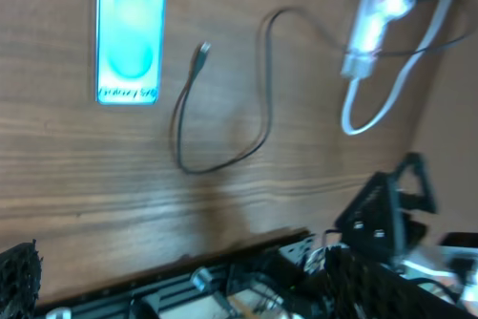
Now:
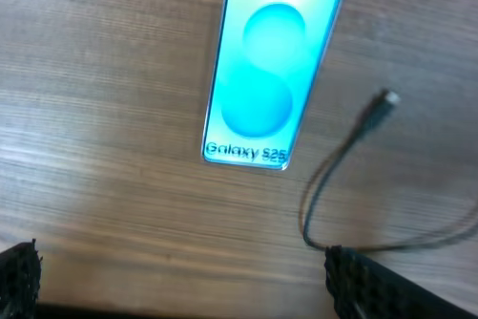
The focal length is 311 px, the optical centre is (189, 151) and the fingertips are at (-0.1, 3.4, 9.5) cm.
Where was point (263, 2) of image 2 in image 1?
out of view
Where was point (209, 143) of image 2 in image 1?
[101, 88]
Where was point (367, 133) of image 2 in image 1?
[198, 73]
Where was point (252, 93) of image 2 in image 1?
[126, 45]
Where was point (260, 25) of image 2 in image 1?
out of view
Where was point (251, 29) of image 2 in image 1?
out of view
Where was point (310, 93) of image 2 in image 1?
[161, 44]
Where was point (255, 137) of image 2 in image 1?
[133, 78]
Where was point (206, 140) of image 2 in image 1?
[98, 86]
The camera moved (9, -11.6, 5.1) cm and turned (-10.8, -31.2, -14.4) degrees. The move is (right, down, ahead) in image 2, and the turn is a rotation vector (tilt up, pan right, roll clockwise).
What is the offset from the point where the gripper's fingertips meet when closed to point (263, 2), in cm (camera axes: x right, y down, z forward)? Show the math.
Match in image 1: out of view, so can't triangulate
Estimated depth ~ 18.9 cm
Right of the camera ~ 4.6 cm
Down from the camera ~ -9.2 cm
From the fingertips = (right, down, depth) - fingertips = (4.6, -9.2, 18.9) - (-0.1, 3.4, 9.5) = (4.7, -12.6, 9.4) cm
Would closing now pinch that exact spot? no
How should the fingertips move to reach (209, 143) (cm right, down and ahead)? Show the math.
Match in image 1: (101, 88)
Lens distortion: small
Corrected for the turn = (101, 88) rotated by (10.8, 31.2, 14.4) degrees = (302, 22)
Parallax in y = 22 - 143 = -121 px
Pixels from centre = 22 - 151 = -129 px
Depth = (focal length * move down - pixels from centre * move ahead) / parallax = (311 * (-11.6) - (-129) * 5.1) / (-121) = (-3607.6 - (-657.9)) / (-121) = -2949.7 / (-121) = 24.4 cm
Right of the camera = (x - centre x) * depth / focal length = (209 - 189) * 24.4 / 311 = 1.6 cm
Down from the camera = (y - centre y) * depth / focal length = (143 - 151) * 24.4 / 311 = -0.6 cm
From the fingertips = (right, down, depth) - fingertips = (1.6, -0.6, 24.4) - (-0.1, 3.4, 9.5) = (1.7, -4.0, 14.9) cm
Would closing now pinch that exact spot? no
